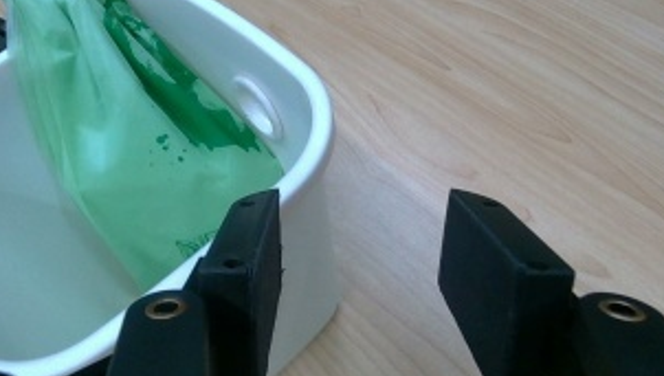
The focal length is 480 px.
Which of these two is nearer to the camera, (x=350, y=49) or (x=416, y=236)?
(x=416, y=236)

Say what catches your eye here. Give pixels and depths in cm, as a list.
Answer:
- bag (124,155): 17.4 cm

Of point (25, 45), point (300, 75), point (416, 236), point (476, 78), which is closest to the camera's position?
point (300, 75)

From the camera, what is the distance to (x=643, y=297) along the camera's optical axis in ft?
0.834

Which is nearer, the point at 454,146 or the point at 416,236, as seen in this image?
the point at 416,236

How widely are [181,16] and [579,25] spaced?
1.009 ft

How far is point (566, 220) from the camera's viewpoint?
0.282 metres

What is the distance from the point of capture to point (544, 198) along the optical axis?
29.1 cm

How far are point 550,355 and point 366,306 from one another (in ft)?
0.651

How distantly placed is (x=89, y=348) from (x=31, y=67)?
0.404 feet

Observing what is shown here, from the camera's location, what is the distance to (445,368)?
0.805ft

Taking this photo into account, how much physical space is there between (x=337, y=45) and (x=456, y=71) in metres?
0.095

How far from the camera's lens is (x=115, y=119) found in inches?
6.86

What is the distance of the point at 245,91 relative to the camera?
0.615ft

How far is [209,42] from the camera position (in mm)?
185

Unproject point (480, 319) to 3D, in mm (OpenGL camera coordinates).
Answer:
(26, -23, -84)

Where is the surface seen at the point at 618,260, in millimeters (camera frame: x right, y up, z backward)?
(158, -40, -266)

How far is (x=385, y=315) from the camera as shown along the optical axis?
26.3 centimetres
